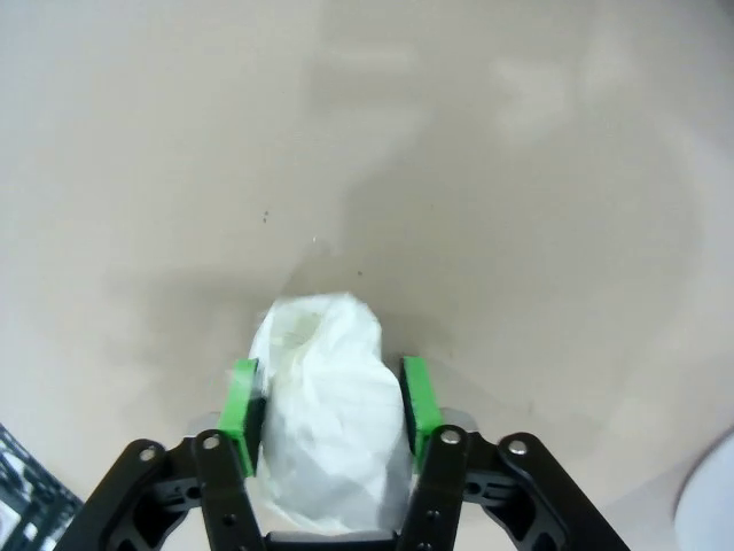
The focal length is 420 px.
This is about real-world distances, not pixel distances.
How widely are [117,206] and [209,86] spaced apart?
0.062 meters

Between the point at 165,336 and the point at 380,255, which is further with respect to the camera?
the point at 165,336

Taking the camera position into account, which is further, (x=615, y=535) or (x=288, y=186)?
(x=288, y=186)

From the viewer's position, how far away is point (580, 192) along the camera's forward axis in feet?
0.370

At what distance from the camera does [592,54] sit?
9.3cm

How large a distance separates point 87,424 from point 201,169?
20.1 centimetres

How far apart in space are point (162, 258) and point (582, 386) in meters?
0.170

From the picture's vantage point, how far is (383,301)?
14.1cm

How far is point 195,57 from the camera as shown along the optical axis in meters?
0.111

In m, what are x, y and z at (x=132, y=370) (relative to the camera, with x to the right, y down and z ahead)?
(-0.117, 0.042, 0.181)

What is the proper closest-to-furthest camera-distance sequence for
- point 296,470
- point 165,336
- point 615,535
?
1. point 615,535
2. point 296,470
3. point 165,336

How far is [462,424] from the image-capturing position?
0.113m

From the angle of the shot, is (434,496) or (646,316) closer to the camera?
(434,496)

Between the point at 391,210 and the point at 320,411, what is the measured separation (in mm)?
63

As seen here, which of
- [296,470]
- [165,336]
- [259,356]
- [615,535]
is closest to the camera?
[615,535]

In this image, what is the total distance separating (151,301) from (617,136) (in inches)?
7.13

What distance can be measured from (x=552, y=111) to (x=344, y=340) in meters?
0.091

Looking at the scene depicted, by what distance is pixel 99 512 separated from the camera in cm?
6.9

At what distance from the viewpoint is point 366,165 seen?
12.1cm

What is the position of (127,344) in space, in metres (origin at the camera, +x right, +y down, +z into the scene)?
(-0.114, 0.028, 0.174)

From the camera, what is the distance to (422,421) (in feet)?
0.357

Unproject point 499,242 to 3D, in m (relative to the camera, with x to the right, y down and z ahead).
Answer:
(0.041, -0.013, 0.125)

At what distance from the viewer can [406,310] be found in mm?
141
